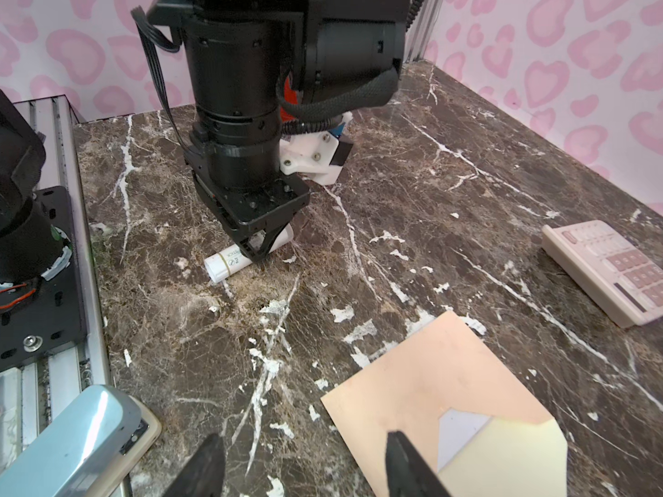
### If only the right half of the picture were kept, would the letter be cropped out? Format: JSON
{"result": "no"}

### Where should a robot be, right or left of the letter, to pull it away from the side edge of the picture it's nearest? Format: JSON
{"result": "left"}

